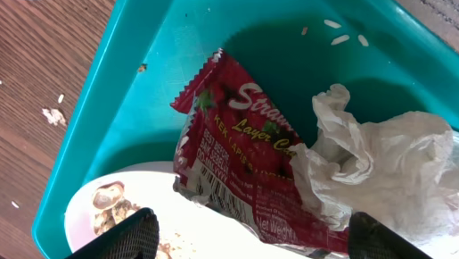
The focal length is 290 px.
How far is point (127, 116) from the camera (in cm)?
15.8
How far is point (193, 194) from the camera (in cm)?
8.0
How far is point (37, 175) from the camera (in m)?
0.21
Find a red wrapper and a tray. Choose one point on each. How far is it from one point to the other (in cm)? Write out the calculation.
Red wrapper: pixel (233, 155), depth ≈ 11.0 cm
Tray: pixel (196, 5), depth ≈ 12.0 cm
Gap across the image ≈ 6.3 cm
Depth gap = 12.0 - 11.0 = 1.0 cm
Distance = √(gap across the image² + depth gap²) = √(6.3² + 1.0²) = 6.4 cm
